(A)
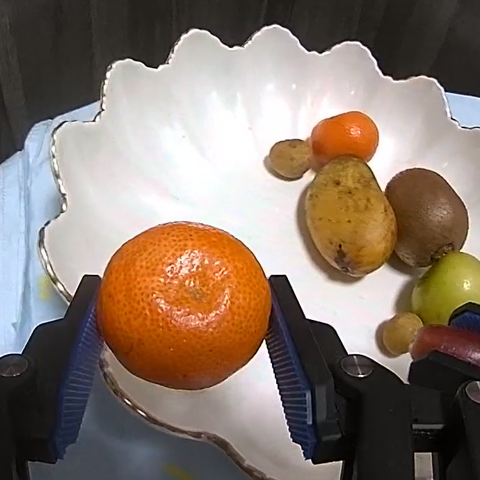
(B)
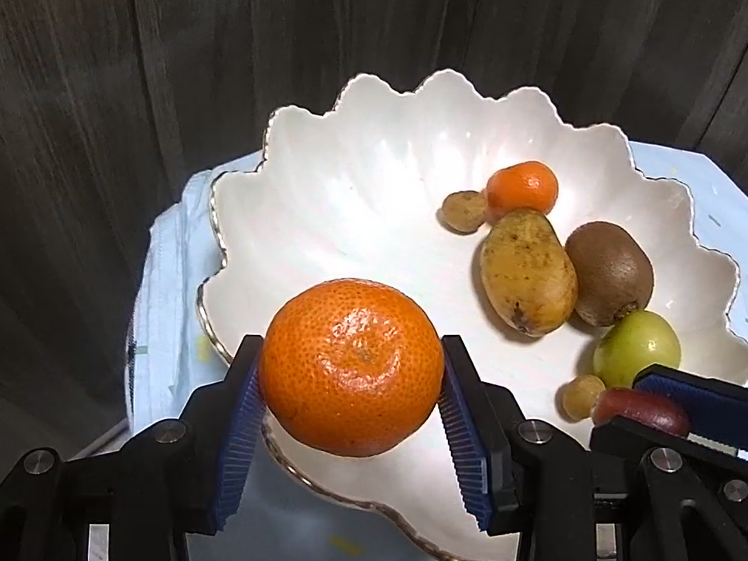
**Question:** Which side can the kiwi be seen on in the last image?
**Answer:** right

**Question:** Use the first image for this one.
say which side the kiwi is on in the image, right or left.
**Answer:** right

